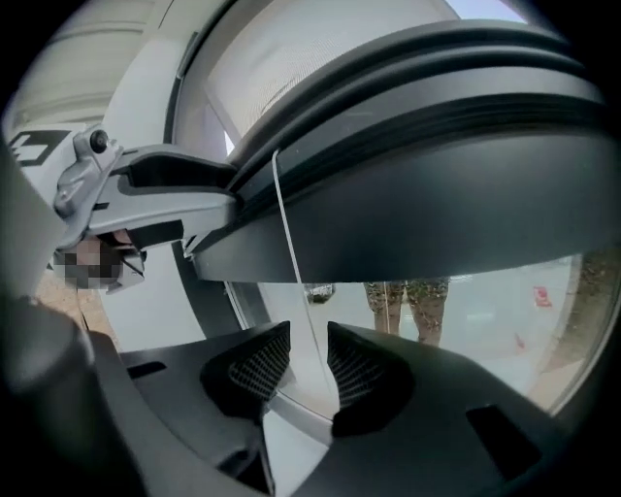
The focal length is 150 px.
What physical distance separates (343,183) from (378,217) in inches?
1.03

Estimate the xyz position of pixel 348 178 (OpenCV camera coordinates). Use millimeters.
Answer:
(21, -38, 73)

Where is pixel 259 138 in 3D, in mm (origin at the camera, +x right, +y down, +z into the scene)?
(-34, -77, 86)

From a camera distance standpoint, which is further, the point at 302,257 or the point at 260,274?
the point at 260,274

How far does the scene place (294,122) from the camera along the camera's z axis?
0.07 metres

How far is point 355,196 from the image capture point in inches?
2.90

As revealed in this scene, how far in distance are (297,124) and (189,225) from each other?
0.285 feet

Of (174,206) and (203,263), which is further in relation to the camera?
(203,263)

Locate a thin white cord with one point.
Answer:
(287,233)

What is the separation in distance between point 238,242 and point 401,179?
0.520ft

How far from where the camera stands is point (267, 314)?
457 millimetres

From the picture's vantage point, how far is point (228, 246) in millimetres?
175

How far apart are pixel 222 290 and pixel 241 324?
0.13 metres

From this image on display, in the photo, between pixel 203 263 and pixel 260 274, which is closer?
pixel 260 274

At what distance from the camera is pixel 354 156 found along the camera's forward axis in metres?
0.07

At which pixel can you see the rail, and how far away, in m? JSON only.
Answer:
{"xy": [437, 194], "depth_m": 0.051}

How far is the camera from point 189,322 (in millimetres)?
338

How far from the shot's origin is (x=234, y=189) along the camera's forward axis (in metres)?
0.11

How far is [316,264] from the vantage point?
0.10 metres
